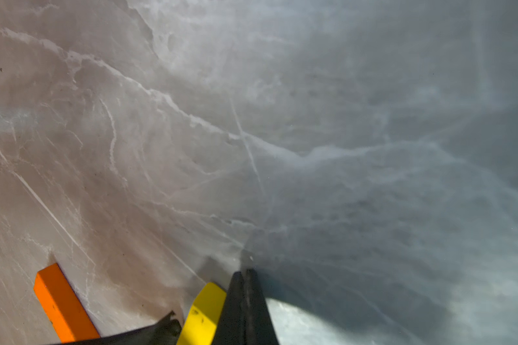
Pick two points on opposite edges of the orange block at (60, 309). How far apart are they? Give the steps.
True size ≈ 2.8 cm
Opposite edges: (48, 316), (78, 299)
Size in the image = √((78 - 48)² + (316 - 299)²) = 34 px
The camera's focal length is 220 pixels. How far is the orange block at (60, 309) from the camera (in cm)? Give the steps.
Distance = focal length × true size / size in the image = 220 × 2.8 / 34 = 18.1 cm
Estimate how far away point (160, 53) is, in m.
0.099
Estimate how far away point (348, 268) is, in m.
0.076
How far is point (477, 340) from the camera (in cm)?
6.3
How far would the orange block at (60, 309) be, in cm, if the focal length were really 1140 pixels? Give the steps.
Distance = focal length × true size / size in the image = 1140 × 2.8 / 34 = 93.9 cm
